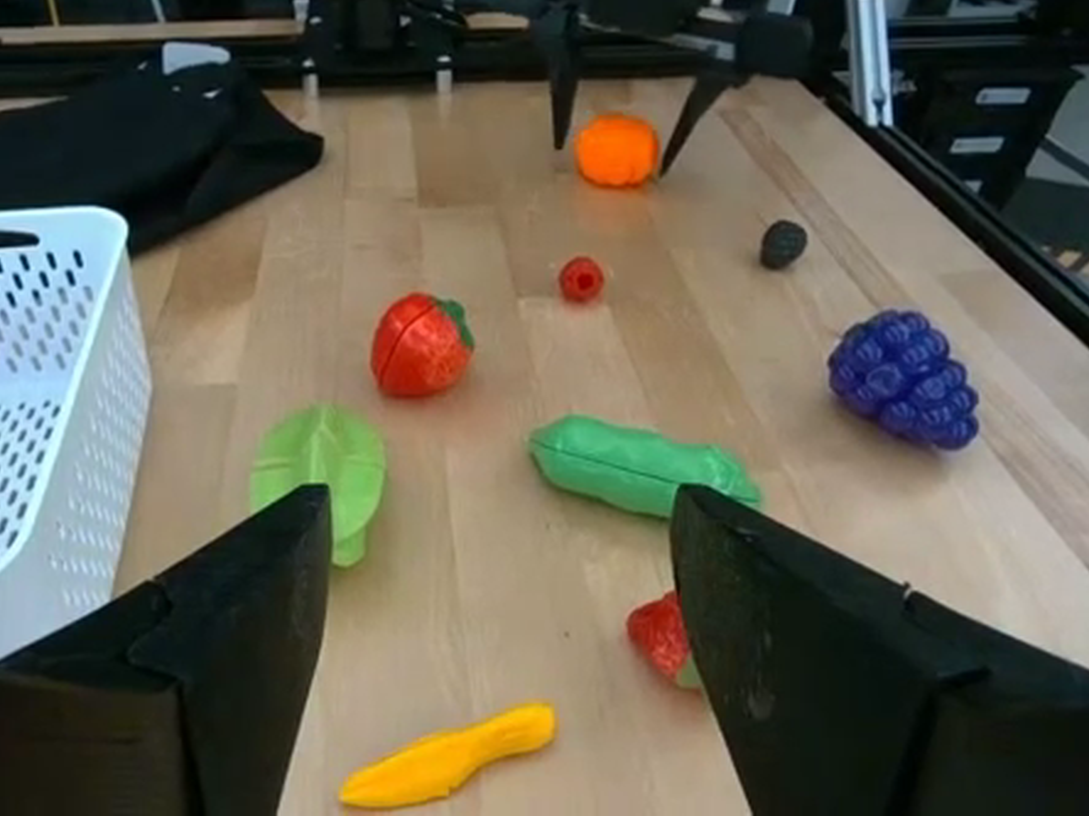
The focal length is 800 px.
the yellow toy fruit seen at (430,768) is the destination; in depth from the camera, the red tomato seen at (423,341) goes closer
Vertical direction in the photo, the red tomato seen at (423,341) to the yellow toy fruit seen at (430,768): down.
